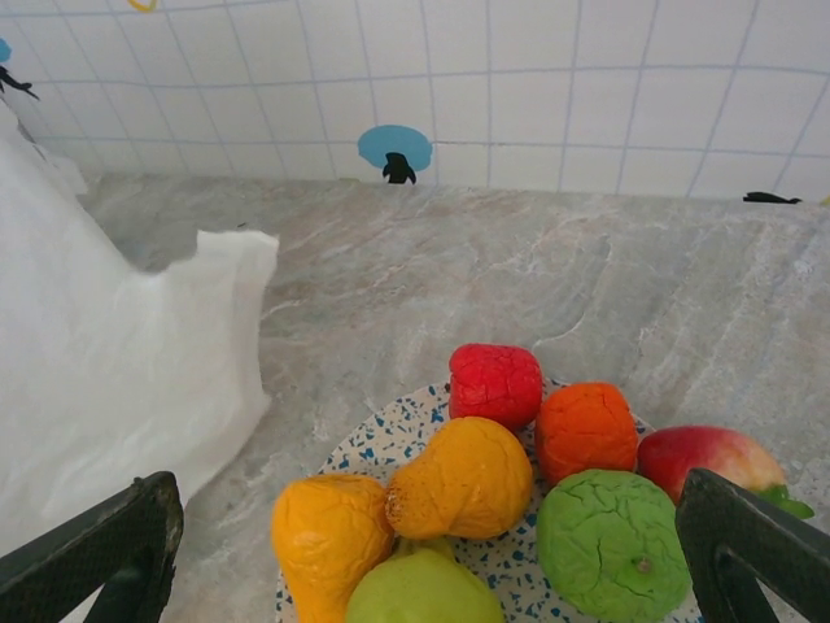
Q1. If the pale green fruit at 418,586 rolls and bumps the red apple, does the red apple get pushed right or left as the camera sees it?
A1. right

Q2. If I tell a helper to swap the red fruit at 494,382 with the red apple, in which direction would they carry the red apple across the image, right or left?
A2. left

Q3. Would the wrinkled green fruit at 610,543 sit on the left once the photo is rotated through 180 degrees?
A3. yes

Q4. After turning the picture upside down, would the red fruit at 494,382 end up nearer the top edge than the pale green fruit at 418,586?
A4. no

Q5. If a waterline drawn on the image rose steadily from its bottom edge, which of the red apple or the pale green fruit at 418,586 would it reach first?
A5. the pale green fruit

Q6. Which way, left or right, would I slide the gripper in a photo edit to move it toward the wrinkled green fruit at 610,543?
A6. right

